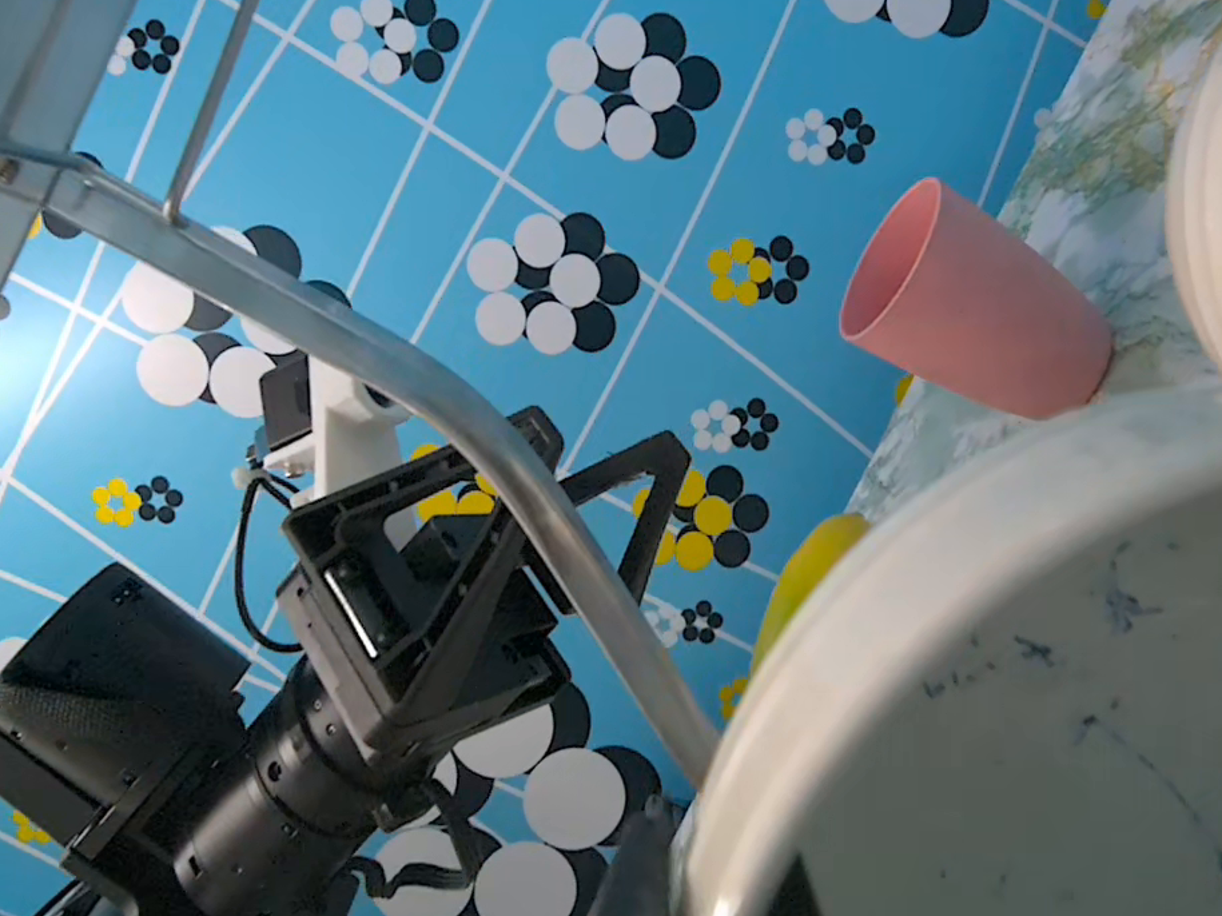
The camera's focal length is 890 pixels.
Looking at this picture, how long is the pink cup? A rough figure will do. 5 in
depth from camera for the pink cup
A rough figure will do. 15 in
